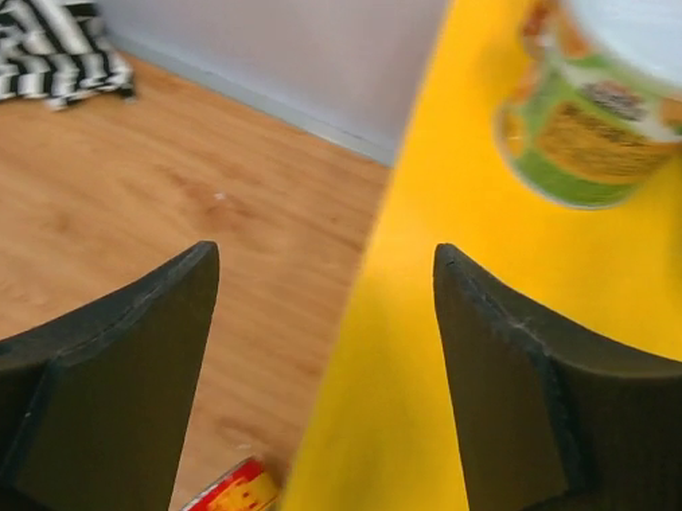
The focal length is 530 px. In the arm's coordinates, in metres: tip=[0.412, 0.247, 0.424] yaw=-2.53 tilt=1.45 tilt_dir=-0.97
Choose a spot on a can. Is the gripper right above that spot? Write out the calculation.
Can: at (663, 35)
Going straight down, the gripper lands at: (290, 444)
Gap right in the image ~ 0.106 m
Gap up in the image ~ 0.070 m
Image right, in the arm's axes = (cos(yaw), sin(yaw)) = (cos(-2.53), sin(-2.53)) = (-0.819, -0.574)
Image up, in the arm's axes = (-sin(yaw), cos(yaw)) = (0.574, -0.819)
Move = gap right * image right + gap up * image up = 0.106 * (-0.819, -0.574) + 0.070 * (0.574, -0.819) = (-0.047, -0.118) m
Target = tip + move = (0.412, 0.247) + (-0.047, -0.118) = (0.365, 0.129) m
Distance to move = sqrt((-0.047)**2 + (-0.118)**2) = 0.127 m
Lined up (within 0.02 m)? 0.127 >= 0.02, so no
